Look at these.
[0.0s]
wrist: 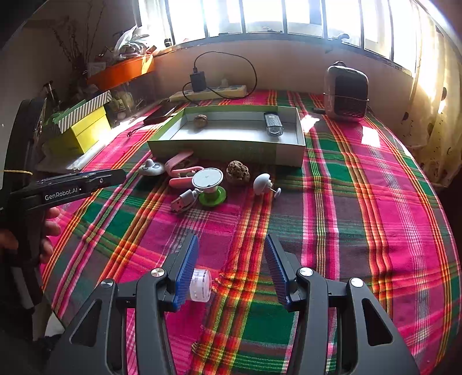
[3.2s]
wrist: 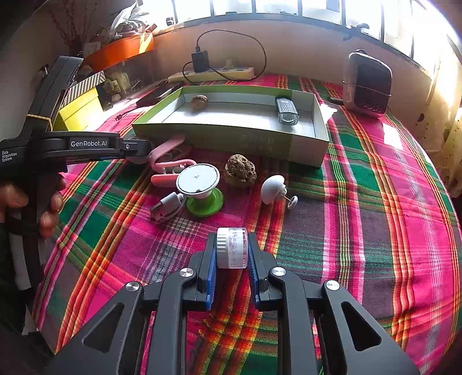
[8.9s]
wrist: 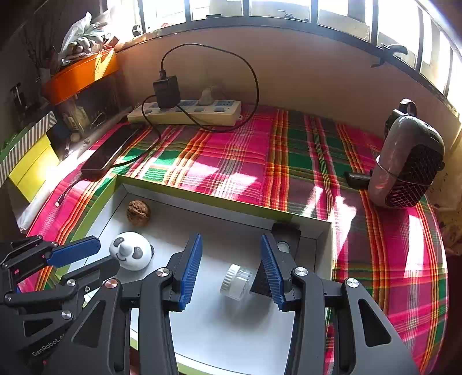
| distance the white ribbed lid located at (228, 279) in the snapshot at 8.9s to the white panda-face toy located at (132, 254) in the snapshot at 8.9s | 0.09 metres. |
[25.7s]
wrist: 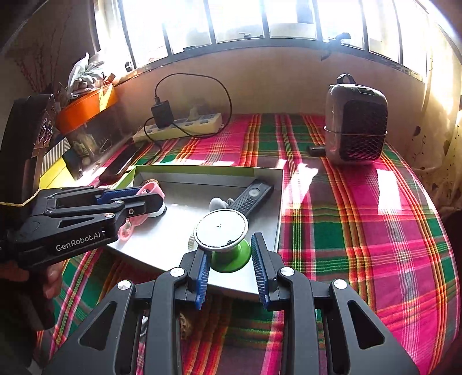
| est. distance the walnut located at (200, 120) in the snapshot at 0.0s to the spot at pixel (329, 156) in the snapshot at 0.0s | 0.25 metres. |
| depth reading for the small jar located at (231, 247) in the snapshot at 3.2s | 0.10 metres. |
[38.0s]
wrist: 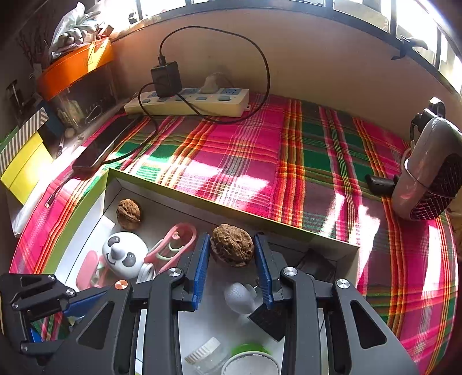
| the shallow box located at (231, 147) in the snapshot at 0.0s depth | 0.23 metres. |
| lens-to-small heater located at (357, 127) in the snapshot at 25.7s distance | 0.20 metres. |
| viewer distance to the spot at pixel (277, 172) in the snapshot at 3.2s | 0.17 metres. |
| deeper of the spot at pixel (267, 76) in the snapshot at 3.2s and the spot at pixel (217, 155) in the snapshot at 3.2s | The spot at pixel (267, 76) in the snapshot at 3.2s. |
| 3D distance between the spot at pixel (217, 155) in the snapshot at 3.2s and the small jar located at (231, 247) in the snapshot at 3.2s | 0.12 metres. |
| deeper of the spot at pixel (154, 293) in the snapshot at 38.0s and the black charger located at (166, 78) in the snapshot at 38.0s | The black charger located at (166, 78) in the snapshot at 38.0s. |
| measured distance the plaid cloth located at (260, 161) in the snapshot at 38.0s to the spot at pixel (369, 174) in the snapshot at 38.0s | 0.15 metres. |
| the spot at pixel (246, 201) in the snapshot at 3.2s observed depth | 0.15 metres. |
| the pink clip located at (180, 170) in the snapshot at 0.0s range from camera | 0.22 metres. |
